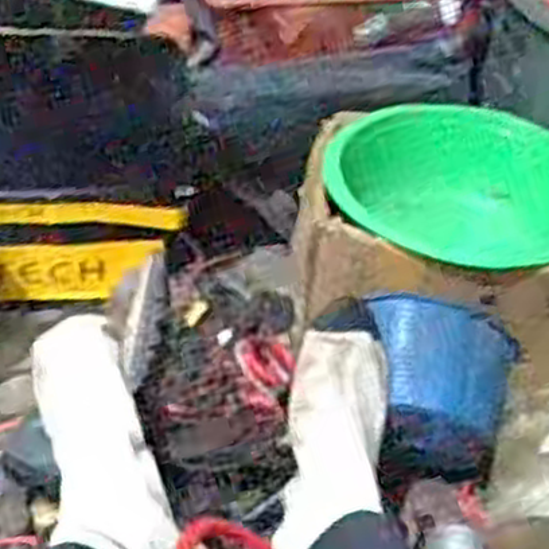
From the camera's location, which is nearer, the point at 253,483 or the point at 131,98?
the point at 253,483

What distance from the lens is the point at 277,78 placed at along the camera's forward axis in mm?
1180

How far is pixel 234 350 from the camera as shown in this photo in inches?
41.39

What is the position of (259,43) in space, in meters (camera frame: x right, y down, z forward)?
(-0.018, -0.262, 1.165)

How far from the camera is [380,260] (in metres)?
0.975

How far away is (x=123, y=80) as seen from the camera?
3.486 ft

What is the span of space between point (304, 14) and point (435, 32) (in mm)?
154

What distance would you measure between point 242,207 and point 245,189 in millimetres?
22

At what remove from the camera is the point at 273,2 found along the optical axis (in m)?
1.155

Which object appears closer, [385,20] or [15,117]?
[15,117]

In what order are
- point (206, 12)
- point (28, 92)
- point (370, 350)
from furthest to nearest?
point (206, 12), point (28, 92), point (370, 350)

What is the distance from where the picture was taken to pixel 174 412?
993 millimetres

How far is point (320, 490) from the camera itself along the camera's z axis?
2.757ft

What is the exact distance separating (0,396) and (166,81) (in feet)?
1.213

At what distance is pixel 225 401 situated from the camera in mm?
1003

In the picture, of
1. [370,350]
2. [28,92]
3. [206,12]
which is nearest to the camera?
[370,350]

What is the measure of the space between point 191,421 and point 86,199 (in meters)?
0.268

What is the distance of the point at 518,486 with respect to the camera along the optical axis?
889 mm

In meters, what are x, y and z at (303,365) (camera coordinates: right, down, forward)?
(0.023, 0.075, 0.855)

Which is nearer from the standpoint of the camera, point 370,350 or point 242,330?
point 370,350

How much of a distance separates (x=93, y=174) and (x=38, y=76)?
11.6 cm

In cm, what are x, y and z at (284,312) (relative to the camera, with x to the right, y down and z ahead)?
(1.1, 4.3, 115.3)

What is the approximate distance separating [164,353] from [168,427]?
0.100 metres
